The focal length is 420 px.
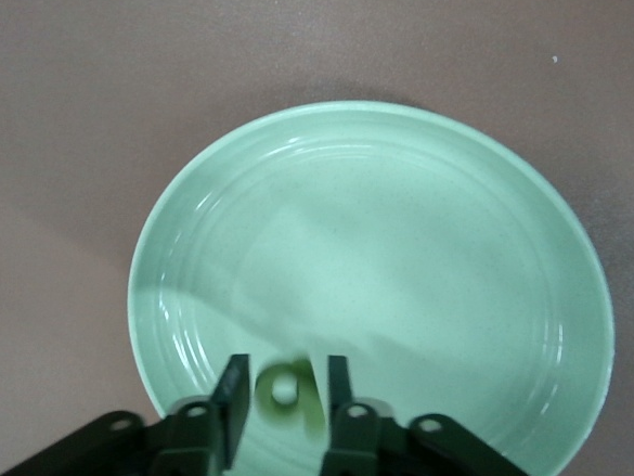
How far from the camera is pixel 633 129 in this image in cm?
15.9

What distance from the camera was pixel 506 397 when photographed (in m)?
0.187

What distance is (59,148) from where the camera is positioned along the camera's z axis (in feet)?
0.666

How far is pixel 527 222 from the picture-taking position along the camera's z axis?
16.1 centimetres

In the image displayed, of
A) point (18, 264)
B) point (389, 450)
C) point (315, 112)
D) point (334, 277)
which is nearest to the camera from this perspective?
point (389, 450)

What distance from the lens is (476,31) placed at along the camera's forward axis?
0.160 m

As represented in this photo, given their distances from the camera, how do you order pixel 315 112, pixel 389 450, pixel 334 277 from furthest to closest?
pixel 334 277 > pixel 315 112 > pixel 389 450

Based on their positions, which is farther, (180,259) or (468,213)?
(180,259)

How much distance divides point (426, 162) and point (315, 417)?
0.358ft

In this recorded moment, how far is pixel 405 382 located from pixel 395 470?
0.095 meters

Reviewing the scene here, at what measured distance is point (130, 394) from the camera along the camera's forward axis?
23.7 cm

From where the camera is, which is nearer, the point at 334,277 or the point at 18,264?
the point at 334,277

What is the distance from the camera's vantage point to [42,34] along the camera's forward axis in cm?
18.9

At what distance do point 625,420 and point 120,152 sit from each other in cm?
26.4

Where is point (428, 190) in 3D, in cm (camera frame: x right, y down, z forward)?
(4.5, -1.9, 17.1)

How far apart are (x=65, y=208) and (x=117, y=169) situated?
0.038 m

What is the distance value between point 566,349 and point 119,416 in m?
0.163

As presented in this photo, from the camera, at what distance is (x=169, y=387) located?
204 millimetres

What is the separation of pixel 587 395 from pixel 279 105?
170 mm

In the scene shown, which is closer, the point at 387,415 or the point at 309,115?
the point at 309,115

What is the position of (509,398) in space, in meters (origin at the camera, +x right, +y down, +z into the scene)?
(0.086, 0.071, 0.186)

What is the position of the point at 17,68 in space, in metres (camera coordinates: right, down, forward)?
(-0.142, -0.080, 0.196)

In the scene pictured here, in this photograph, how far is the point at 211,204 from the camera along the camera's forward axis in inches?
7.19
